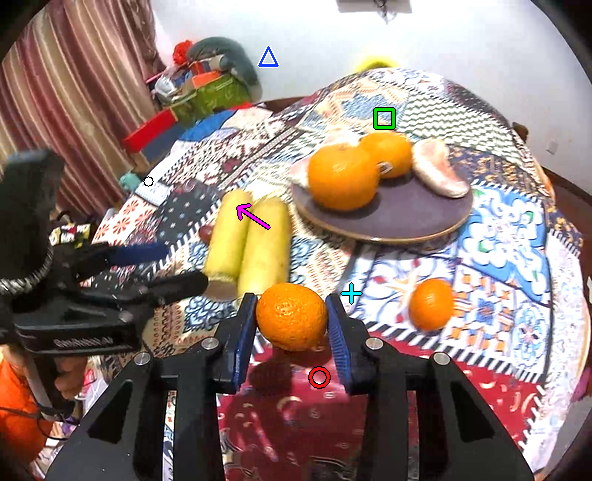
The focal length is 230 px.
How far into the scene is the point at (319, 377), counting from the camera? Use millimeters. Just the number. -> 127
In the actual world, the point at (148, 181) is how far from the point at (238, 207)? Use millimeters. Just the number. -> 310
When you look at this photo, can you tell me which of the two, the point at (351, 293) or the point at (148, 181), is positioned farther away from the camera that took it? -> point at (148, 181)
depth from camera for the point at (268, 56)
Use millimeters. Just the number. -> 1172
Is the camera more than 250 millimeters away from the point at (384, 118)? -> yep
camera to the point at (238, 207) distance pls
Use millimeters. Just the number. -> 214
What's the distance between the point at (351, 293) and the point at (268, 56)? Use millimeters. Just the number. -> 1681
